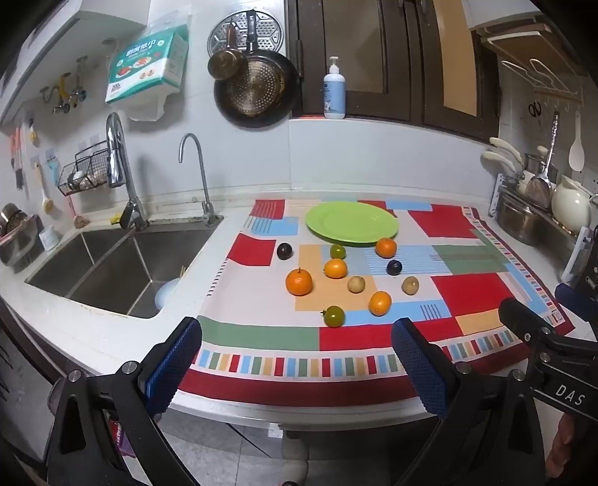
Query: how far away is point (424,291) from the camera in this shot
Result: 331 millimeters
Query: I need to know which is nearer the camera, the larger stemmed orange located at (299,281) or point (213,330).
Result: point (213,330)
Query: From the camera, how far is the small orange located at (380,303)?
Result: 287 millimeters
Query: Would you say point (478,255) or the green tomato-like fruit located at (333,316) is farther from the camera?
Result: point (478,255)
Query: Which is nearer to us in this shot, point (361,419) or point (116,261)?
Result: point (361,419)
